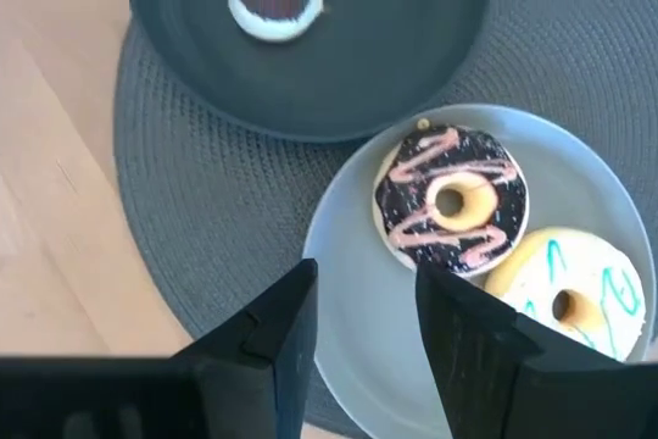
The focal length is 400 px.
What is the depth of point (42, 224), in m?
0.218
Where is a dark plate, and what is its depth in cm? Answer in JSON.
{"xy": [324, 87], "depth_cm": 22.5}
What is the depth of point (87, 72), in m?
0.226
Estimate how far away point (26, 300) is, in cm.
21.5
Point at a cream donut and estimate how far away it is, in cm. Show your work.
Position in the image: (566, 279)
Edge pixels: (514, 252), (644, 317)
Apparent size = √((644 − 514)² + (317 − 252)²) = 145 px
Actual size ≈ 7.6 cm
Distance = focal length × actual size / apparent size = 400 × 7.6 / 145 = 21.0 cm
